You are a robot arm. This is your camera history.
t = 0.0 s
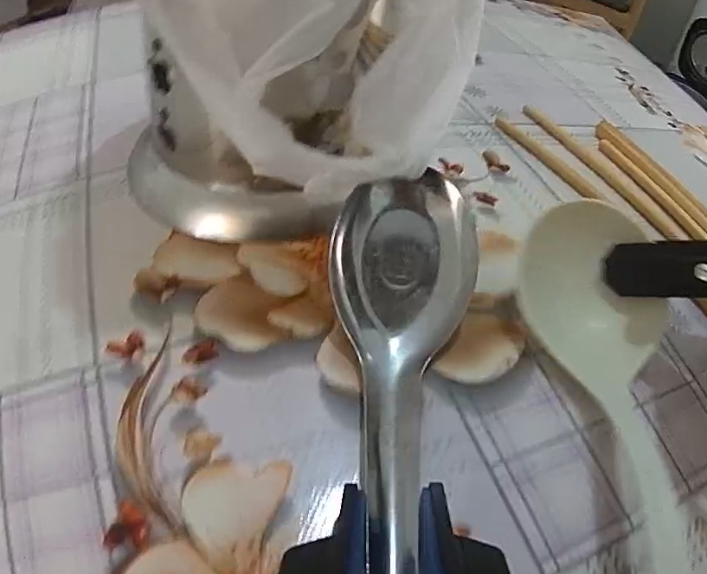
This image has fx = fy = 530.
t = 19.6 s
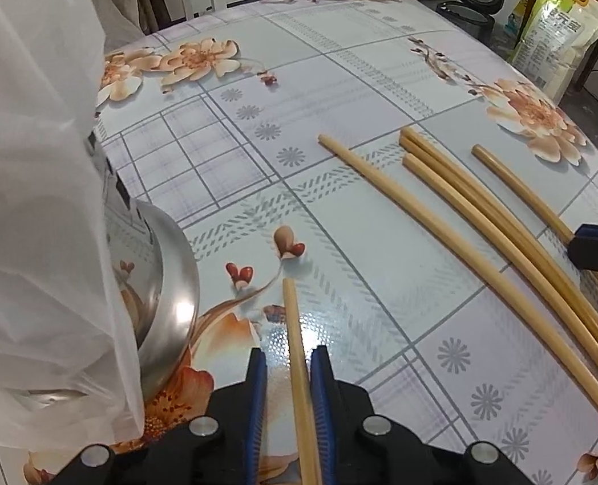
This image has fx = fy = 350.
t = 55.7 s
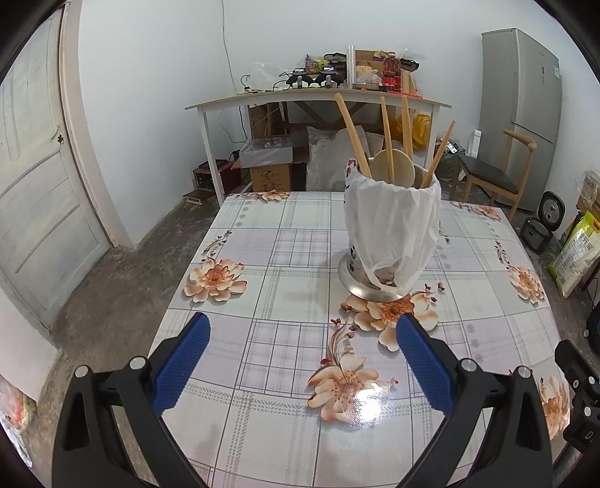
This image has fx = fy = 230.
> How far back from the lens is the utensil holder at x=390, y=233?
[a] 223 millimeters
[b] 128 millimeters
a
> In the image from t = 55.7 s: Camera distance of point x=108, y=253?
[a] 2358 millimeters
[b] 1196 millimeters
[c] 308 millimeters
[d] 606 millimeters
b
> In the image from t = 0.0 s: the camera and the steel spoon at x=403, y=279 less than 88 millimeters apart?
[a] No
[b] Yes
a
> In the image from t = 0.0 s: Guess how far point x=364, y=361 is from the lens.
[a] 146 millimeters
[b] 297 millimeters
a
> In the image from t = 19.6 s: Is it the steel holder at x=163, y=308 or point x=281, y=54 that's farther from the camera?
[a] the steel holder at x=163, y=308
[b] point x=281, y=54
b
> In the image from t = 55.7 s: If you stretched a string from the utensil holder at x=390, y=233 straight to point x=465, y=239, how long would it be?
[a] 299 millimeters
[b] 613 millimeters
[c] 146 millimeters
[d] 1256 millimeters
a
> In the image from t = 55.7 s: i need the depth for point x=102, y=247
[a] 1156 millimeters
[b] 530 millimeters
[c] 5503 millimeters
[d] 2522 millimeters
a
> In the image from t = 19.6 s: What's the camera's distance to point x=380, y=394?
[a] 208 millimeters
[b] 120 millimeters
b
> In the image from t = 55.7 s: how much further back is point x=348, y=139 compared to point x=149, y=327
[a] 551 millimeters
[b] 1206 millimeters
a
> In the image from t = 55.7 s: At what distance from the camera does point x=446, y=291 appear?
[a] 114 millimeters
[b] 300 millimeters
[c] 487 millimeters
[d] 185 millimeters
b
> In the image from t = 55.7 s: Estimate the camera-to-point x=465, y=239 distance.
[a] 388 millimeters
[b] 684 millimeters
a
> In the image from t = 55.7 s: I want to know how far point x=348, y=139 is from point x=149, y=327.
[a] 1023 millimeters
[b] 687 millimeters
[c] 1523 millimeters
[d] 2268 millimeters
c
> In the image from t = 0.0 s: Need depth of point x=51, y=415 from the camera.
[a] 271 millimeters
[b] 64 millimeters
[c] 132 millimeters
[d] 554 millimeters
c
